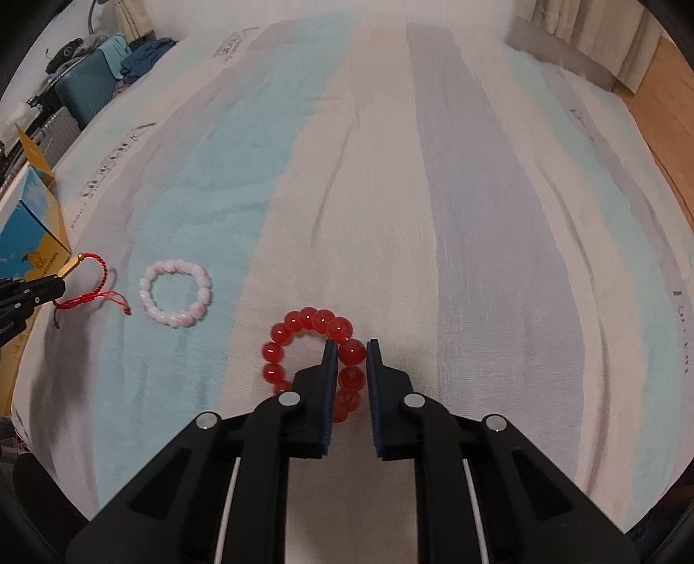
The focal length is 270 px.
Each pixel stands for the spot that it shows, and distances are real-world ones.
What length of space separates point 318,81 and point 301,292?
0.40 meters

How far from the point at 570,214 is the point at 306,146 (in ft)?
1.08

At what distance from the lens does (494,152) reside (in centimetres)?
28.5

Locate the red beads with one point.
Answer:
(312, 330)

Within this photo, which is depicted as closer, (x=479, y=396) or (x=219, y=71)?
(x=479, y=396)

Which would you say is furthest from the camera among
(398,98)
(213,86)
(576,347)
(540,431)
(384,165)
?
(213,86)

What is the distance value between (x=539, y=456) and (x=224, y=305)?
19.9cm

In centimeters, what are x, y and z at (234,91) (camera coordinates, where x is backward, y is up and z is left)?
(-36.0, 34.8, 21.8)

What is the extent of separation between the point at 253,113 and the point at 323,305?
1.046ft

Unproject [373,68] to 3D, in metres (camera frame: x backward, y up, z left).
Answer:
(-0.401, 0.422, -0.038)

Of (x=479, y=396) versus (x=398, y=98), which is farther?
(x=398, y=98)

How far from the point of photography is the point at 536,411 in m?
0.15

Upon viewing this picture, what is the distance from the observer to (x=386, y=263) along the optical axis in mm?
199

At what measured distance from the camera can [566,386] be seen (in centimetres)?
15.6

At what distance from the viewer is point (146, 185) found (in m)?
0.25

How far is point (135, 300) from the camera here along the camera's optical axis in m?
0.18

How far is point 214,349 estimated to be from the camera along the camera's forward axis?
0.17m

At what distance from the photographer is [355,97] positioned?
13.30 inches
